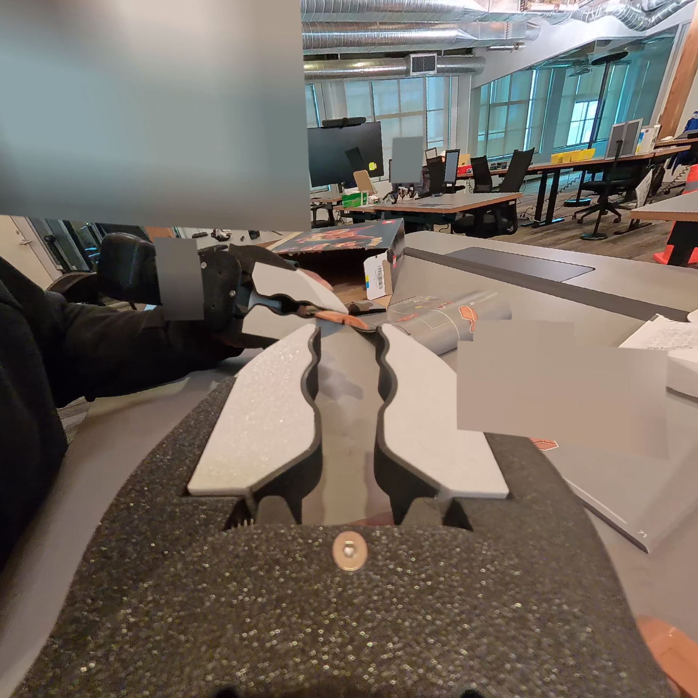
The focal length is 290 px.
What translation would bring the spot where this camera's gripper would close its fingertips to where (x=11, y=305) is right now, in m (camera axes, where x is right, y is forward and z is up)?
(-0.266, 0.087, 0.025)

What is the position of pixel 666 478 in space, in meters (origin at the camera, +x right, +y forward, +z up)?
(0.182, 0.168, -0.074)

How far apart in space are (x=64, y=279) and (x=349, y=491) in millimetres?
545

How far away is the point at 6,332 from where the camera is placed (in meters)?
0.219

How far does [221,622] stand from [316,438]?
1.47 inches

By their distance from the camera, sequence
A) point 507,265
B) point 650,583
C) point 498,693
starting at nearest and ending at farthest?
point 498,693 → point 650,583 → point 507,265

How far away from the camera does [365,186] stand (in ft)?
11.109

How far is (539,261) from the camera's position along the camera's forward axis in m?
0.513

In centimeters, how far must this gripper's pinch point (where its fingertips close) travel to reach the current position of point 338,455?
11.5

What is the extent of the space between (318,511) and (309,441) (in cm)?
13.4

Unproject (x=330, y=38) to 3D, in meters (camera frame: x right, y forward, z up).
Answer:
(-0.267, 4.263, 4.517)

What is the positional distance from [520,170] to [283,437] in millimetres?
3291

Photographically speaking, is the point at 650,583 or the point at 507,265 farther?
the point at 507,265

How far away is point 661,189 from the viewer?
14.991ft

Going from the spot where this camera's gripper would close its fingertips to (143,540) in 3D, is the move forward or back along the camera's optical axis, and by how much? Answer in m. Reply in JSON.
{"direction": "back", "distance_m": 0.090}

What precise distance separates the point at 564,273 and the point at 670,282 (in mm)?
114

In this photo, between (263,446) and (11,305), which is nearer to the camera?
(263,446)

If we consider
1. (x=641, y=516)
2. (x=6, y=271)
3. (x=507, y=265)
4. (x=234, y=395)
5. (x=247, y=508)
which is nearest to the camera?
(x=247, y=508)

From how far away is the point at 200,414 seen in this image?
80mm

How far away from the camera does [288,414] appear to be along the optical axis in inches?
3.17

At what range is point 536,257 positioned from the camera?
0.532 metres

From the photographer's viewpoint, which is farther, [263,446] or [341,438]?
[341,438]

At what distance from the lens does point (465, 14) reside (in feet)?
14.163

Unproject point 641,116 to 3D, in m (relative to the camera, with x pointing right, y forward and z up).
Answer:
(4.982, 4.983, 3.962)

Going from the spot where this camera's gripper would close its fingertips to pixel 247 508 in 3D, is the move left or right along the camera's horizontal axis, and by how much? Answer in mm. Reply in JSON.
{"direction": "left", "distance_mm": 22}

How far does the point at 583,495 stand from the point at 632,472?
0.125 feet

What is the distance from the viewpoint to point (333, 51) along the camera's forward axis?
14.660 feet
